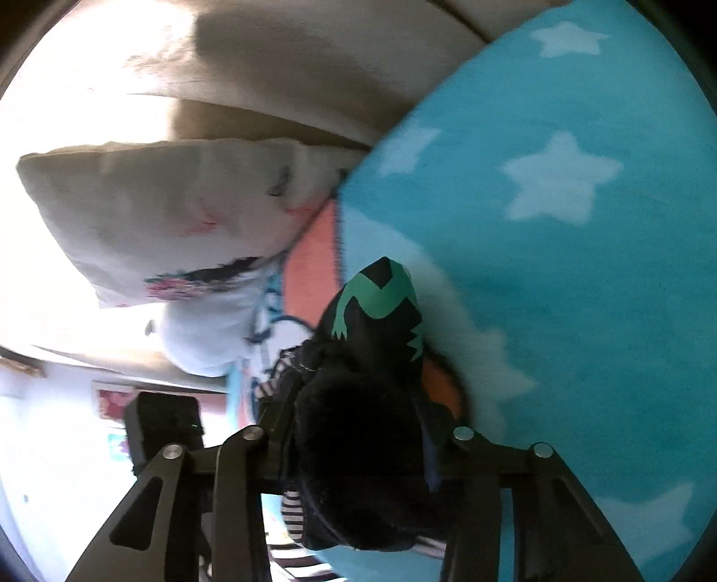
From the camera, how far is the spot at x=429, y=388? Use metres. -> The depth is 0.137 metres.
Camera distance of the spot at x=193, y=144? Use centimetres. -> Roughly 15.6 centimetres.
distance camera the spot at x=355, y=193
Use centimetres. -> Its depth is about 21.9 centimetres.
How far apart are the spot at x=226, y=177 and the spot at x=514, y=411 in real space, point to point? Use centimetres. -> Looks like 24.4 centimetres.
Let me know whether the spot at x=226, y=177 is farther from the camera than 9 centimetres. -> yes
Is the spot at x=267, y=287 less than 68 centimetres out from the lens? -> yes
